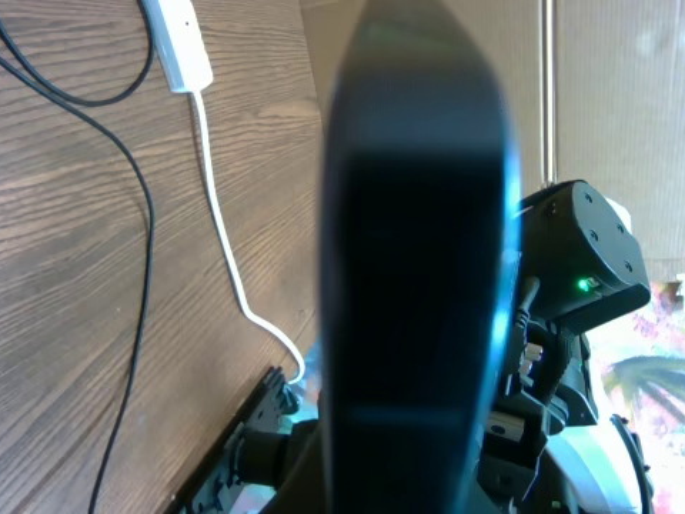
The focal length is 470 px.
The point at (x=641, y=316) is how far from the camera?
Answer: Around 941 millimeters.
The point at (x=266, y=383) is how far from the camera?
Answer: Around 689 millimeters.
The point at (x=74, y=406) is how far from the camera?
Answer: Around 412 millimeters.
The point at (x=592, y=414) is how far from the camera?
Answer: Around 281 millimeters.
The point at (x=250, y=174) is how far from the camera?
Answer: Around 693 millimeters.
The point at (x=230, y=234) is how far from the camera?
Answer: Around 640 millimeters.
